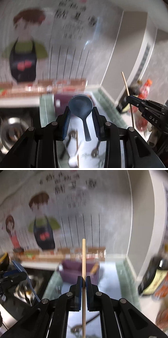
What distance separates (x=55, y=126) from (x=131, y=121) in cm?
56.6

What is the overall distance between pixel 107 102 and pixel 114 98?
55 mm

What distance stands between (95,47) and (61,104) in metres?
0.365

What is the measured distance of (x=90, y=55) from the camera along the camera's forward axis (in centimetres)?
45.6

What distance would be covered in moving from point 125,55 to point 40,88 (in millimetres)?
549

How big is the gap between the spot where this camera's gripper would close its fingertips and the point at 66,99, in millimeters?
278

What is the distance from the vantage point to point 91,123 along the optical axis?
0.385m

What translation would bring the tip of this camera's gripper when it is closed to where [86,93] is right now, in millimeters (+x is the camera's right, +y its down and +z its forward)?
(25, 31, 457)

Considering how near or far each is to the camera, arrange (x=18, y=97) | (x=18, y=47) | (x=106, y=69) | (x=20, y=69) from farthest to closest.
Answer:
(x=106, y=69) > (x=18, y=97) > (x=20, y=69) > (x=18, y=47)

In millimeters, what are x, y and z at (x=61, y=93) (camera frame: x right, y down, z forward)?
(-111, 47, 381)

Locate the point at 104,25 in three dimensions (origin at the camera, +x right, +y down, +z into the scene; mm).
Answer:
(125, -349, 364)

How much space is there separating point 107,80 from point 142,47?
1.110ft

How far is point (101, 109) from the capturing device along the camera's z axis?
492mm

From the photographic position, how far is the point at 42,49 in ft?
1.054

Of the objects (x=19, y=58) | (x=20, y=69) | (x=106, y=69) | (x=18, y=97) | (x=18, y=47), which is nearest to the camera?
(x=18, y=47)

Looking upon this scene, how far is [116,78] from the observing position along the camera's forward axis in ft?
1.615

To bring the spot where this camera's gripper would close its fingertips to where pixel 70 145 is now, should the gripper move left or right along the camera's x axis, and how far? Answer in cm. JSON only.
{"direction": "left", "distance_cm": 5.1}

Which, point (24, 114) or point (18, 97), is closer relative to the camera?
point (24, 114)

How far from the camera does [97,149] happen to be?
26.4 cm

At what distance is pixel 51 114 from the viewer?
372 millimetres

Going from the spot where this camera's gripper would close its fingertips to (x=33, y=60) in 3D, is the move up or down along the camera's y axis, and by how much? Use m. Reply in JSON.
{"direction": "up", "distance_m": 0.162}

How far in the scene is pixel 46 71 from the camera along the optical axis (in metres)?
0.395

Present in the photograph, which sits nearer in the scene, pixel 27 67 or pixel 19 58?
pixel 19 58

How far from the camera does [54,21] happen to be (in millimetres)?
265

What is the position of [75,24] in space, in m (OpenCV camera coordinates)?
(-0.038, -0.297, 0.313)

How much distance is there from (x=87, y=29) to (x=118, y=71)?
1.020 feet

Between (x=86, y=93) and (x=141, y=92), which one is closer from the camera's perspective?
(x=141, y=92)
